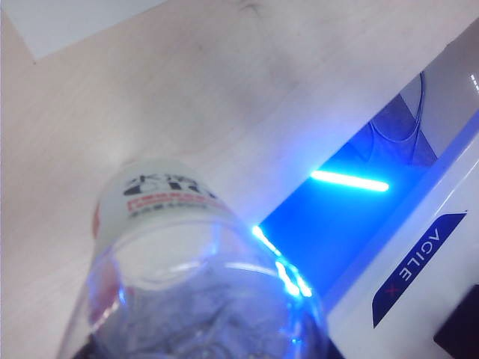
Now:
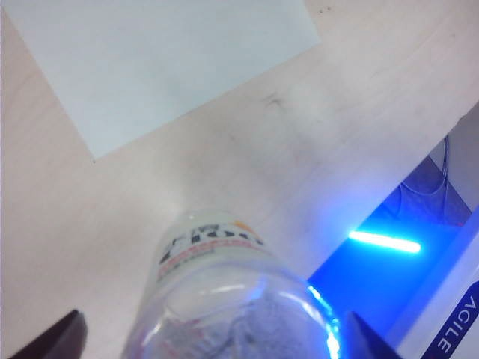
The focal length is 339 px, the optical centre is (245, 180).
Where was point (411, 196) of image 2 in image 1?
[383, 142]
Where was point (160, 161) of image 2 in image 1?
[114, 67]
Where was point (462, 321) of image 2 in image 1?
[425, 252]
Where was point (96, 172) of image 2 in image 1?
[37, 76]
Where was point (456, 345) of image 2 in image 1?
[417, 274]
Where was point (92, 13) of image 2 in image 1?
out of view
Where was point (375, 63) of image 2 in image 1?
out of view
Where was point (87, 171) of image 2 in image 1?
[27, 74]
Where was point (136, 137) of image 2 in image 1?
[84, 37]
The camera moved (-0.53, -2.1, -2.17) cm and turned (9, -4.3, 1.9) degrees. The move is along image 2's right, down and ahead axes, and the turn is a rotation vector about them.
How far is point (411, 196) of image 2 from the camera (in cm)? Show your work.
In image 1: (383, 142)
Lens distortion: small
Without the rotation = (383, 142) rotated by (-9, 4.3, -1.9) degrees = (412, 190)
Parallax in y = 190 - 196 = -6 px, too small to triangulate
Estimated depth ~ 110.4 cm
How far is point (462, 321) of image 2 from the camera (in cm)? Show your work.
In image 1: (425, 252)
Lens distortion: small
Without the rotation = (425, 252) rotated by (-9, 4.3, -1.9) degrees = (472, 308)
Parallax in y = 308 - 321 = -13 px
Pixels from centre = 308 - 180 = 128 px
Depth = (focal length * move down - pixels from centre * move ahead) / parallax = (339 * (-2.1) - 128 * (-2.17)) / (-13) = (-711.9 - (-277.76)) / (-13) = -434.14 / (-13) = 33.4 cm
